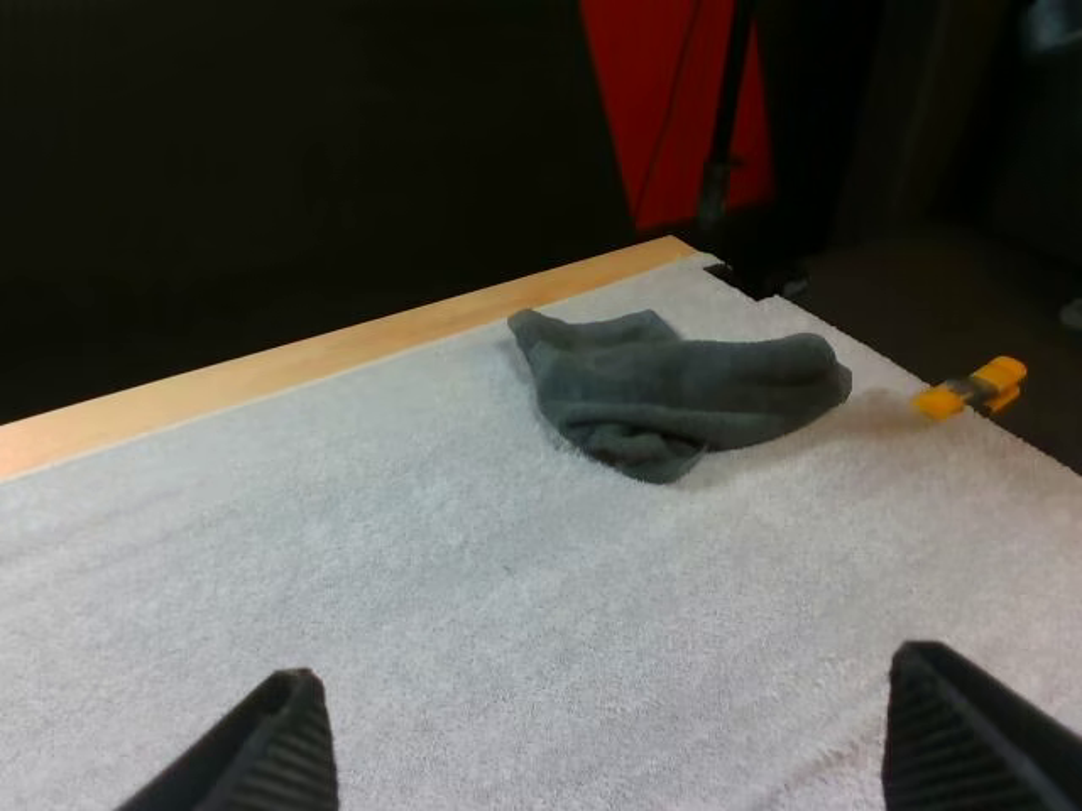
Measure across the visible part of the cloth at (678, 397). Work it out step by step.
True size ≈ 20.5 cm
Endpoints: (538, 397), (846, 397)
Size in pixels = 846 − 538 = 308 px
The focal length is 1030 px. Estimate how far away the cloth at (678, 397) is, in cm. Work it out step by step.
Depth = focal length × true size ÷ size in pixels = 1030 × 20.5 ÷ 308 = 68.6 cm
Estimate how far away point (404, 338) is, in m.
0.770
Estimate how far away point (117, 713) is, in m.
0.469
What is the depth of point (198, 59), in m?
0.837
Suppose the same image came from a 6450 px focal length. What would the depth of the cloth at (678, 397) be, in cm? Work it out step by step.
Depth = focal length × true size ÷ size in pixels = 6450 × 20.5 ÷ 308 = 429.3 cm
